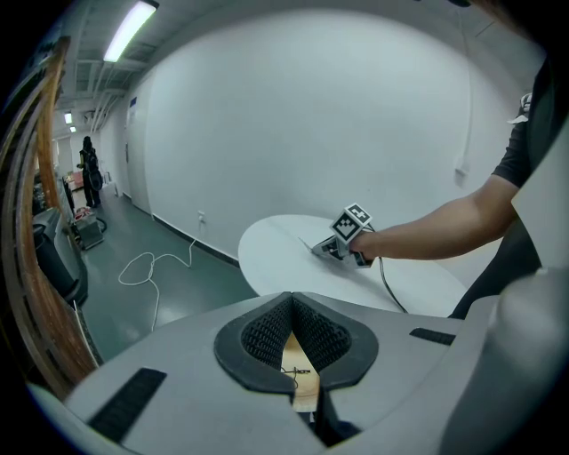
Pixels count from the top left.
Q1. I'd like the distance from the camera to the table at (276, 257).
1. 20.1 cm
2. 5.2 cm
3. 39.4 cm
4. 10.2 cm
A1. 3. 39.4 cm

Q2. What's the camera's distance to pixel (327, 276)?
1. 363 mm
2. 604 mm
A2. 1. 363 mm

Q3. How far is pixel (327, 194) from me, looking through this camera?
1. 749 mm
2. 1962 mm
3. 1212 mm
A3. 1. 749 mm

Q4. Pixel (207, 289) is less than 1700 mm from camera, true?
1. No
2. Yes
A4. 2. Yes

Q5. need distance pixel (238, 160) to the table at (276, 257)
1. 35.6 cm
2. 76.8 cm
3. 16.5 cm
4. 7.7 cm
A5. 2. 76.8 cm

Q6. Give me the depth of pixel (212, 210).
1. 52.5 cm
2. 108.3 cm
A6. 2. 108.3 cm

